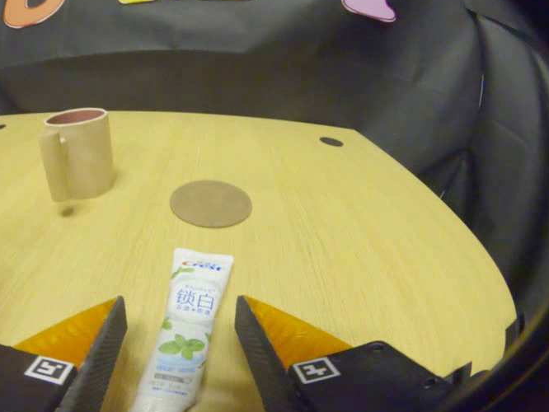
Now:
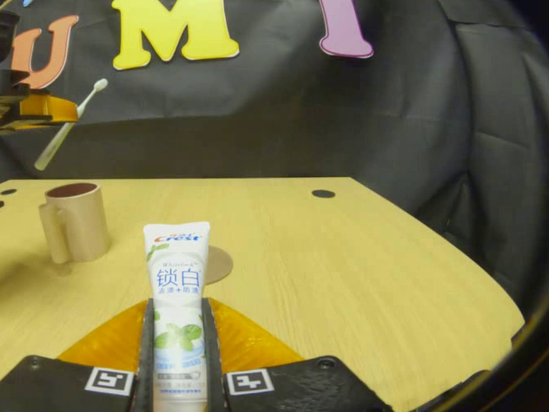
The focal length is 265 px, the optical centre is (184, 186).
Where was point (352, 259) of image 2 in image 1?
[367, 211]
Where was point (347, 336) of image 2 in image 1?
[374, 296]
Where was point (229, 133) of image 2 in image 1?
[239, 73]
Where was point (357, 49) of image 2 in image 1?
[380, 12]
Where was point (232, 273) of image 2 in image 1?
[252, 215]
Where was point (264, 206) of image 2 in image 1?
[274, 148]
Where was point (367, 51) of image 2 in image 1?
[390, 16]
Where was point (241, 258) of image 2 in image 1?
[258, 198]
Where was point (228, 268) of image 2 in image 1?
[248, 209]
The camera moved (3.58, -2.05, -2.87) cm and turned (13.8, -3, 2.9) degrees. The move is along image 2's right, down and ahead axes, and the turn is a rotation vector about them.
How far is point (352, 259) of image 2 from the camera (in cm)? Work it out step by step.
In image 1: (367, 211)
Lens distortion: too large to triangulate
Depth ~ 28.7 cm
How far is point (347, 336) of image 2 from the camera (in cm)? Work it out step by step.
In image 1: (374, 296)
Lens distortion: too large to triangulate
Depth ~ 16.8 cm
